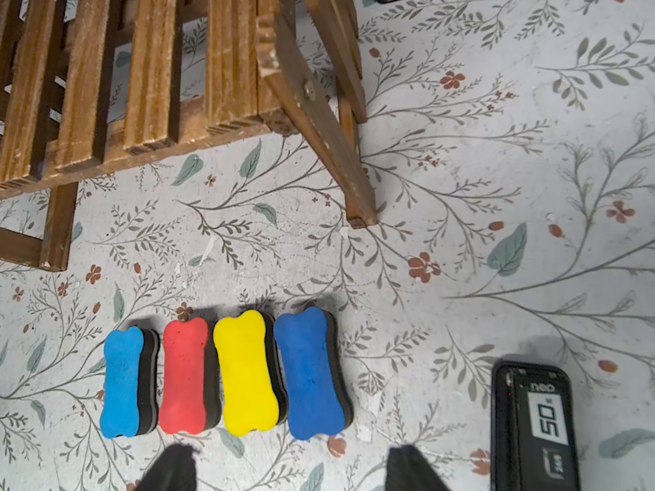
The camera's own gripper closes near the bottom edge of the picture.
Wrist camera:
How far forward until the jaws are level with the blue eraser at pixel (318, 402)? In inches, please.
4.5 in

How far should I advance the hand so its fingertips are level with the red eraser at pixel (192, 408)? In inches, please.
5.3 in

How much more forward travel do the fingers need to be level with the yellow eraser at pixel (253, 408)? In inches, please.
4.9 in

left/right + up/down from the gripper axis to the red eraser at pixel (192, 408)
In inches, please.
2.7 in left, then 5.2 in down

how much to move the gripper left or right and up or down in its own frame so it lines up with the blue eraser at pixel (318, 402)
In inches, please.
0.5 in right, then 4.2 in down

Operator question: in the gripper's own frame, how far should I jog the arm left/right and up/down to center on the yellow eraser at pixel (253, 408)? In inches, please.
1.1 in left, then 4.8 in down

